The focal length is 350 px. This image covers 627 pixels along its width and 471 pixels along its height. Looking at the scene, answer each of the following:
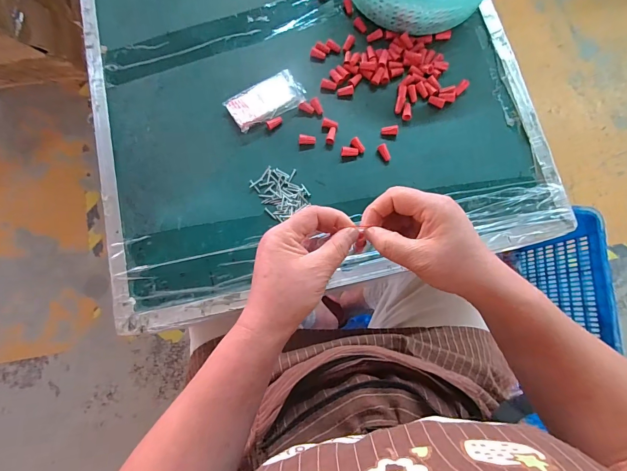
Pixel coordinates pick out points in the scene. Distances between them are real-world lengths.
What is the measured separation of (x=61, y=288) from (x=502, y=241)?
132.3cm

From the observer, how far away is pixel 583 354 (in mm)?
270

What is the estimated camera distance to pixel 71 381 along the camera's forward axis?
1.110 m

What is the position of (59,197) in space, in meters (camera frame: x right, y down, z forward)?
(-0.903, -0.135, 1.245)

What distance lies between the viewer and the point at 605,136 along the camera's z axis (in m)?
1.357

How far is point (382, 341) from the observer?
1.486 feet

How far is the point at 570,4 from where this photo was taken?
1420mm

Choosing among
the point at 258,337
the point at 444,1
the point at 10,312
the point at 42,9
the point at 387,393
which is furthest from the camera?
the point at 10,312

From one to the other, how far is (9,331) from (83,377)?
29.4cm

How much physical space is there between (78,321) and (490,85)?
1.310 meters

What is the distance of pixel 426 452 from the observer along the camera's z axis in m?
0.197

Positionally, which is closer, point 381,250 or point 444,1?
point 381,250

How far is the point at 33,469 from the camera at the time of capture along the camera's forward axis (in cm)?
105.8

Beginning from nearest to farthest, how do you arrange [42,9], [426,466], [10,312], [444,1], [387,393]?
[426,466] → [387,393] → [444,1] → [42,9] → [10,312]

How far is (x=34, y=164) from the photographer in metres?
1.235

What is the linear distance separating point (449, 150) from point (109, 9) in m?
0.548

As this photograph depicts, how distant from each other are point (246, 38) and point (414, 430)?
0.541m

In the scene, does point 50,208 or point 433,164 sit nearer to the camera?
point 433,164

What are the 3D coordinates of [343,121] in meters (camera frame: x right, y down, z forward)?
(0.042, -0.160, 0.494)

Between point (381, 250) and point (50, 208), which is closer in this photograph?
point (381, 250)

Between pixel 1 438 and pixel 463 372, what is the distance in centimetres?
139.4

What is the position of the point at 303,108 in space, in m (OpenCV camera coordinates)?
(-0.014, -0.176, 0.487)

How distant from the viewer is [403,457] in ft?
0.644
